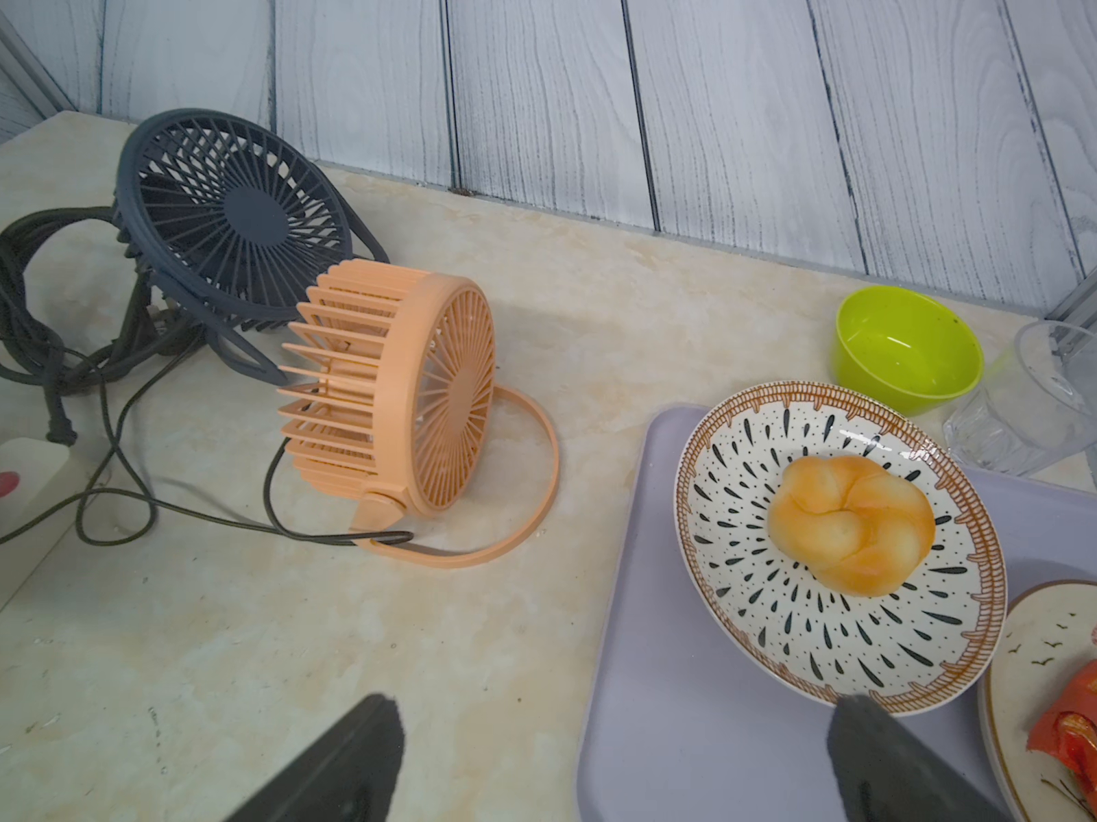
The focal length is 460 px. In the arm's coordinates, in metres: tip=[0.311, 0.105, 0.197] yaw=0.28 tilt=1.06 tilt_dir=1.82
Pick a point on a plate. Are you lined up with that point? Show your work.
Plate: pixel (906, 646)
Going straight down, the gripper lands at: (601, 746)
Offset right in the image ~ 0.173 m
Offset up in the image ~ 0.046 m
Image right, in the arm's axes = (cos(yaw), sin(yaw)) = (cos(0.28), sin(0.28)) = (0.961, 0.276)
Image up, in the arm's axes = (-sin(yaw), cos(yaw)) = (-0.276, 0.961)
Move = offset right * image right + offset up * image up = 0.173 * (0.961, 0.276) + 0.046 * (-0.276, 0.961) = (0.154, 0.092) m
New position = tip + move = (0.311, 0.105) + (0.154, 0.092) = (0.465, 0.197) m
Length of the move = sqrt(0.154**2 + 0.092**2) = 0.179 m
Lined up (within 0.02 m)? 0.179 >= 0.02, so no
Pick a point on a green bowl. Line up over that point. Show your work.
Green bowl: pixel (906, 355)
Going straight down, the gripper lands at: (601, 746)
Offset right in the image ~ 0.256 m
Offset up in the image ~ 0.270 m
Image right, in the arm's axes = (cos(yaw), sin(yaw)) = (cos(0.28), sin(0.28)) = (0.961, 0.276)
Image up, in the arm's axes = (-sin(yaw), cos(yaw)) = (-0.276, 0.961)
Move = offset right * image right + offset up * image up = 0.256 * (0.961, 0.276) + 0.270 * (-0.276, 0.961) = (0.171, 0.330) m
New position = tip + move = (0.311, 0.105) + (0.171, 0.330) = (0.482, 0.435) m
Length of the move = sqrt(0.171**2 + 0.330**2) = 0.372 m
Lined up before moving (within 0.02 m)? 0.372 >= 0.02, so no
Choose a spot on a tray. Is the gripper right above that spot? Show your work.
Tray: pixel (704, 743)
Going straight down, the gripper lands at: (601, 746)
Offset right in the image ~ 0.055 m
Offset up in the image ~ 0.001 m
Image right, in the arm's axes = (cos(yaw), sin(yaw)) = (cos(0.28), sin(0.28)) = (0.961, 0.276)
Image up, in the arm's axes = (-sin(yaw), cos(yaw)) = (-0.276, 0.961)
Move = offset right * image right + offset up * image up = 0.055 * (0.961, 0.276) + 0.001 * (-0.276, 0.961) = (0.053, 0.016) m
New position = tip + move = (0.311, 0.105) + (0.053, 0.016) = (0.364, 0.121) m
Length of the move = sqrt(0.053**2 + 0.016**2) = 0.055 m
Lined up (within 0.02 m)? 0.055 >= 0.02, so no
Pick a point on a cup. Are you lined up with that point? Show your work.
Cup: pixel (1074, 381)
Going straight down, the gripper lands at: (601, 746)
Offset right in the image ~ 0.320 m
Offset up in the image ~ 0.199 m
Image right, in the arm's axes = (cos(yaw), sin(yaw)) = (cos(0.28), sin(0.28)) = (0.961, 0.276)
Image up, in the arm's axes = (-sin(yaw), cos(yaw)) = (-0.276, 0.961)
Move = offset right * image right + offset up * image up = 0.320 * (0.961, 0.276) + 0.199 * (-0.276, 0.961) = (0.253, 0.280) m
New position = tip + move = (0.311, 0.105) + (0.253, 0.280) = (0.564, 0.385) m
Length of the move = sqrt(0.253**2 + 0.280**2) = 0.377 m
Lined up (within 0.02 m)? 0.377 >= 0.02, so no
